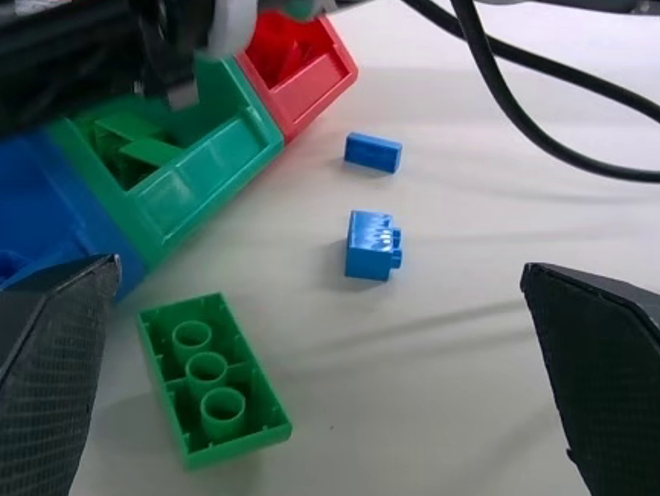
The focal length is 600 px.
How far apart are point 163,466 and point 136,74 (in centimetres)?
11.3

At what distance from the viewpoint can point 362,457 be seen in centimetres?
18.7

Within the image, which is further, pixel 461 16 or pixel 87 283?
pixel 461 16

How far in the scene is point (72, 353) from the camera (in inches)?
3.03

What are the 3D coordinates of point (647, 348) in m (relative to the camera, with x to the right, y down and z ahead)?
(0.037, 0.012, 0.073)

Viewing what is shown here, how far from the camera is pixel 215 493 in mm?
171

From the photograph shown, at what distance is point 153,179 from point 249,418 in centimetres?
10.1

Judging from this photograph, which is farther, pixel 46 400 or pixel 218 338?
pixel 218 338

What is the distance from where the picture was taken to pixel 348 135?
1.105ft

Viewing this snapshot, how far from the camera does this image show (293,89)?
318mm

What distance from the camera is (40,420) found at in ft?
0.219

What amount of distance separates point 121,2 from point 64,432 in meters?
0.102

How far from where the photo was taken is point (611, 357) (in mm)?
80

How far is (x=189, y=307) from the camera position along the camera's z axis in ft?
0.646

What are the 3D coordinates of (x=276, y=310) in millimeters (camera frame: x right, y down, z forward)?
(-21, 25, 238)

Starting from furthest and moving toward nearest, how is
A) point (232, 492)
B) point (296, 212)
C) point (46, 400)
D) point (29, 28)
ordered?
point (296, 212) > point (232, 492) > point (29, 28) > point (46, 400)
